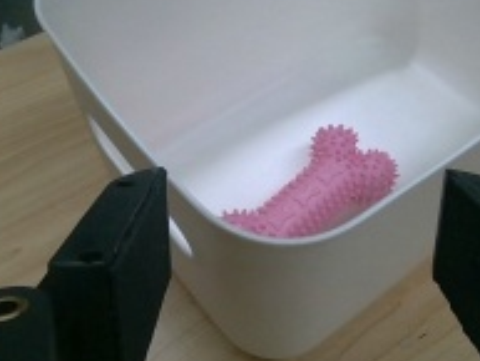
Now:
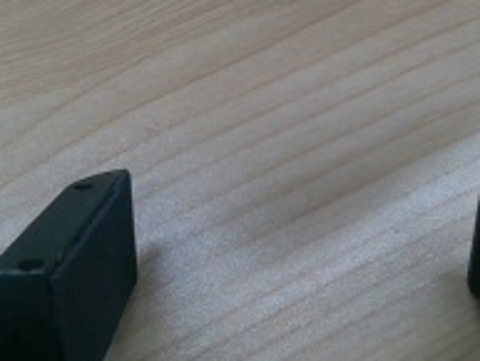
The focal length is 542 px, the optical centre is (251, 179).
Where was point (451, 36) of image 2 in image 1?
out of view
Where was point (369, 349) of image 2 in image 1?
out of view
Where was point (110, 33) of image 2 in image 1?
out of view
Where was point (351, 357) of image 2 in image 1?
out of view
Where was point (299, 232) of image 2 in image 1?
out of view
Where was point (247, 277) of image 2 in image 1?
out of view
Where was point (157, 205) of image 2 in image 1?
out of view
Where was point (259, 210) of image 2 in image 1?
out of view
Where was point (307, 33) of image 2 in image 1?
out of view
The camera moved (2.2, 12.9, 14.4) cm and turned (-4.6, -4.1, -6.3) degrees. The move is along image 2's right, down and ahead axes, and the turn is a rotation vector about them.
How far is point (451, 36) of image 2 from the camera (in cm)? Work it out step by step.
Match in image 1: out of view, so can't triangulate
Depth by eye: about 13.8 cm
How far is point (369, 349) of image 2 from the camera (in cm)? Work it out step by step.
Match in image 1: out of view, so can't triangulate
Depth by eye: about 10.0 cm
